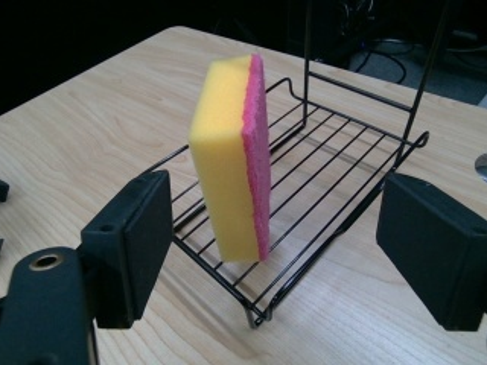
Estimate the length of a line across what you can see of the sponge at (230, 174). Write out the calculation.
Actual size ≈ 11.5 cm
Edge pixels: (223, 60), (236, 260)
Apparent size = √((236 − 223)² + (260 − 60)²) = 200 px
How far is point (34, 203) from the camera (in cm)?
33.1
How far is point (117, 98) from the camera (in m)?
0.449
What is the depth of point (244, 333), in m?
0.222
